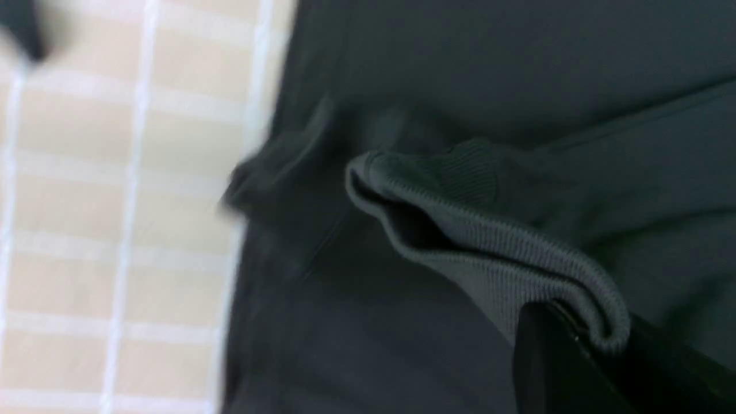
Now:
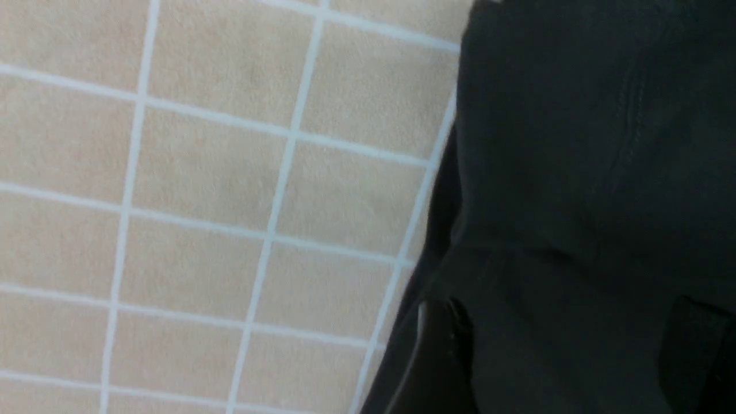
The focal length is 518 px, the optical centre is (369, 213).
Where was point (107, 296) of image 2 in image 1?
out of view
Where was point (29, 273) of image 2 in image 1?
out of view
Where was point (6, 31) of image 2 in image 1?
out of view
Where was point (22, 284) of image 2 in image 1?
out of view
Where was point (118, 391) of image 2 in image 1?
out of view
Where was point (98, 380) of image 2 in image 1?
out of view
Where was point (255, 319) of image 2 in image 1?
out of view
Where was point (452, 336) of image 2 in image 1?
on the gripper
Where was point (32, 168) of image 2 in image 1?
out of view
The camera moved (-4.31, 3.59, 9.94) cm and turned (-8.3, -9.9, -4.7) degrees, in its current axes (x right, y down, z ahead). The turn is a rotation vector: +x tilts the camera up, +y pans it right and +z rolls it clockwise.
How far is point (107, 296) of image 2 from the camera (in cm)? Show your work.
In image 1: out of view, so can't triangulate
Estimated depth ≈ 17.9 cm
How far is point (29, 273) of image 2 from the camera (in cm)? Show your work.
In image 1: out of view, so can't triangulate
Estimated depth ≈ 17.3 cm
